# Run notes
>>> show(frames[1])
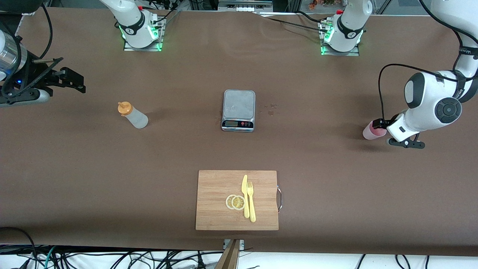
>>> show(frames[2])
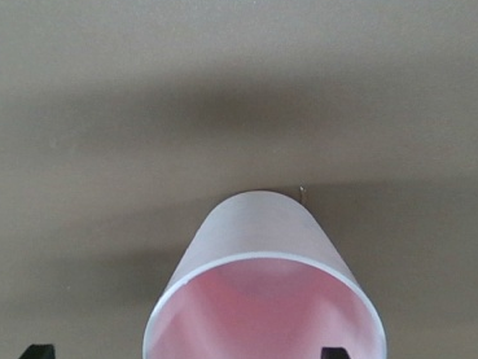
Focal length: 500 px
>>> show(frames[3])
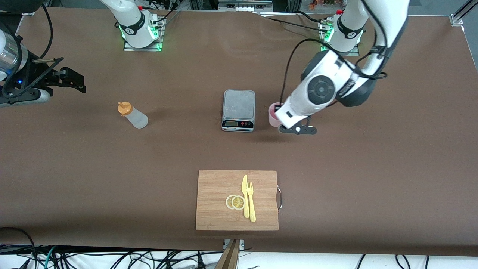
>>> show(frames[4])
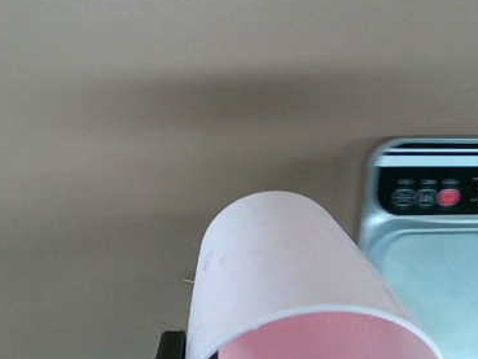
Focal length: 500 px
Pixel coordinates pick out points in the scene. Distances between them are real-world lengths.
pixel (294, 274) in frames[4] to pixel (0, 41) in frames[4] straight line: 233 millimeters
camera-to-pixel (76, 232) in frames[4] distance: 326 millimeters
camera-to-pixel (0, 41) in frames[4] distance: 279 millimeters
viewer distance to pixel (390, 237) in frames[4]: 314 millimeters
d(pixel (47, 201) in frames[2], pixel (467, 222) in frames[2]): 192 millimeters
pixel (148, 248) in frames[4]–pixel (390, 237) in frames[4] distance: 156 millimeters
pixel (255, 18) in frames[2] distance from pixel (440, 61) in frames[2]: 77 millimeters
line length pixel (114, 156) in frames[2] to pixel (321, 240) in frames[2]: 99 millimeters
